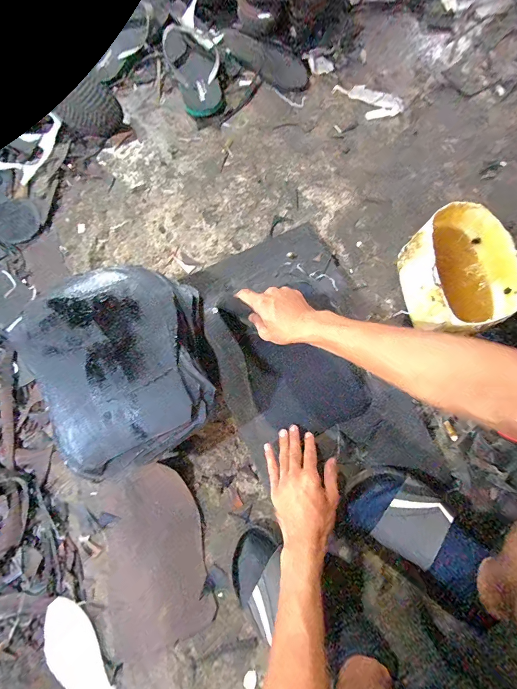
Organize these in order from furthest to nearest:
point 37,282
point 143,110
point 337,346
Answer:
point 143,110, point 37,282, point 337,346

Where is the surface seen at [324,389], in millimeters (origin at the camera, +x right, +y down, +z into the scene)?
(119, 81, 577)

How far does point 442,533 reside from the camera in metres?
0.453

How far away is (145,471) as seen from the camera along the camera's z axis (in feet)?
1.687

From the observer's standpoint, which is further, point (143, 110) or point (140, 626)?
point (143, 110)

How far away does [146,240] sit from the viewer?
2.089 feet

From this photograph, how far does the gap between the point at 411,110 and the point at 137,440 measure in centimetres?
83.5

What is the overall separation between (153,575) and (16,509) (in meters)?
0.276

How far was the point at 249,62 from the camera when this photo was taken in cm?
70.2

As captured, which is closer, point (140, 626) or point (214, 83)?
point (140, 626)

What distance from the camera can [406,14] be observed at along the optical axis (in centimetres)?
73.0

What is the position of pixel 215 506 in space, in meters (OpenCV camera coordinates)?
(-0.069, 0.259, 0.513)

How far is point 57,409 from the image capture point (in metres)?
0.444

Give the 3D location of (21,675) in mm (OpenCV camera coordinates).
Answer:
(-368, 513, 499)

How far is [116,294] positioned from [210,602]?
0.475 meters

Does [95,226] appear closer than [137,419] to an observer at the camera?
No

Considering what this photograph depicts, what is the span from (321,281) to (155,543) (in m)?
0.516

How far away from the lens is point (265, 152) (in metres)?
0.668

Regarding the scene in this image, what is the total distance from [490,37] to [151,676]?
135.6 cm

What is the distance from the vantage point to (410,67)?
71.7 cm

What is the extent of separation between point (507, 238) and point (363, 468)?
1.351ft

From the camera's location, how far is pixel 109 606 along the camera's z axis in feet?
1.646

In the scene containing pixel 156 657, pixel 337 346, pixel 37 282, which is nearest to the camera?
pixel 337 346
